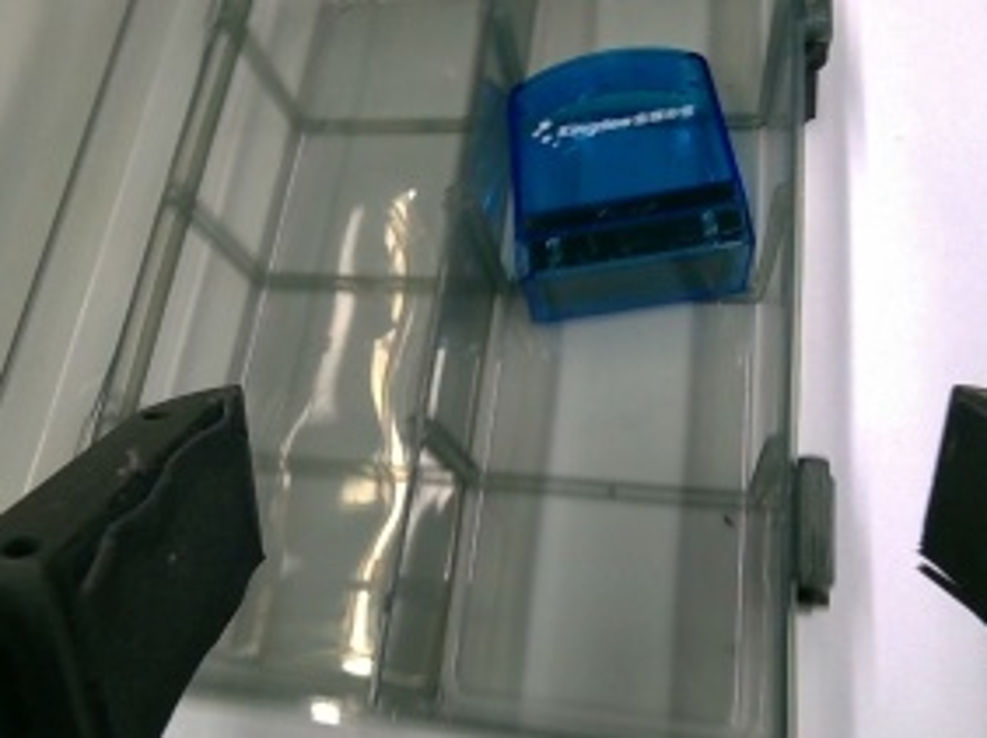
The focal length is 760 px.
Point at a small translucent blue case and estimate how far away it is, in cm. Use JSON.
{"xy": [631, 173], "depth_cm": 16.5}
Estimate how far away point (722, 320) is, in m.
0.176
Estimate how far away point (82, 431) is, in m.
0.196
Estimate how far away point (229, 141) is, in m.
0.211
